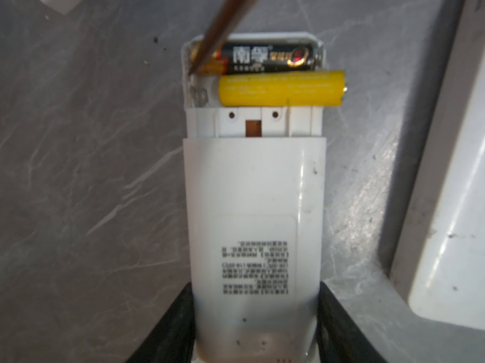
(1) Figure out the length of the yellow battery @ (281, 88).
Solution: About 4.3 centimetres.
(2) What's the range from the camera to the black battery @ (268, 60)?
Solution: Around 7.1 centimetres.
